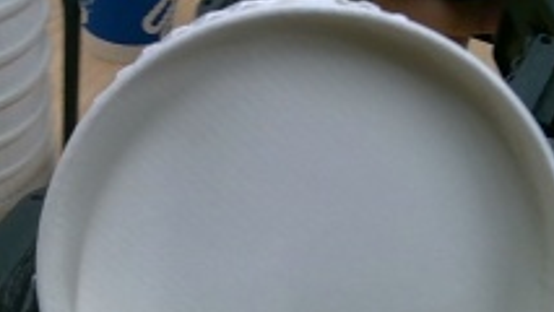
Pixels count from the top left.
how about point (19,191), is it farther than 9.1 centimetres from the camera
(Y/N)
Y
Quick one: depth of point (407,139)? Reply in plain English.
Judging by eye, point (407,139) is 7.1 centimetres from the camera.
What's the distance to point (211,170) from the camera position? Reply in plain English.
The camera is separated from point (211,170) by 7.1 centimetres.
